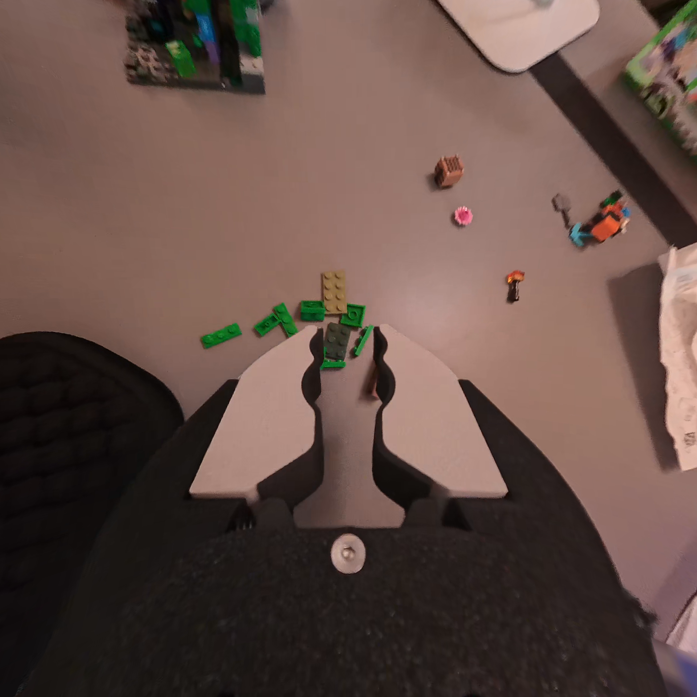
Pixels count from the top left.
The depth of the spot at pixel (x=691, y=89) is 26.9 cm.
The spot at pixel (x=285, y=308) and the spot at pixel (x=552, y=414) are 21.7 cm apart.
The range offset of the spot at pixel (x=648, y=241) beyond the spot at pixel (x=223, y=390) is 17.8 cm.
